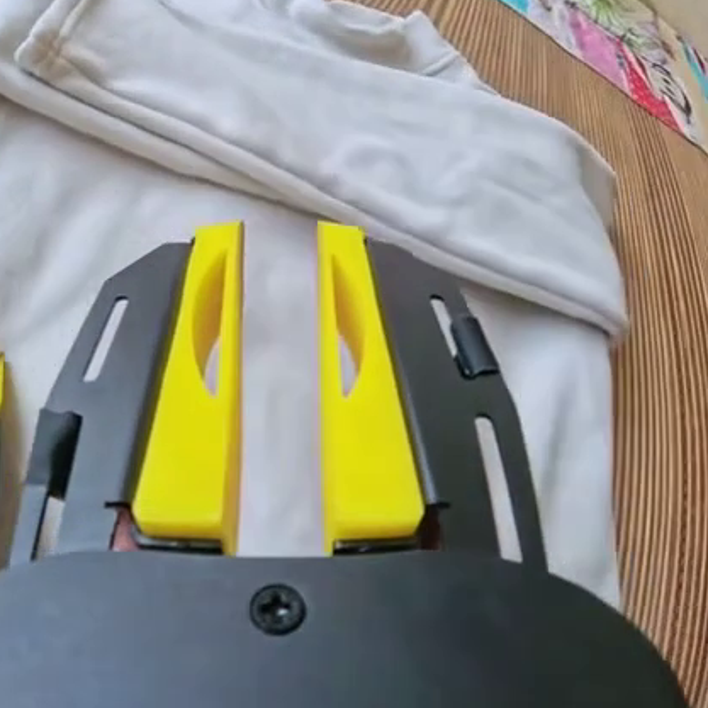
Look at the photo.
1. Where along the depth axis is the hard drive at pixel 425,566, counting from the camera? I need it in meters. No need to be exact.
I don't see a hard drive.
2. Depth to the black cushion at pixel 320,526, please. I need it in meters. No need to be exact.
I don't see the black cushion anywhere in the frame.
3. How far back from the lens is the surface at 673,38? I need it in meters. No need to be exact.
1.07 meters.
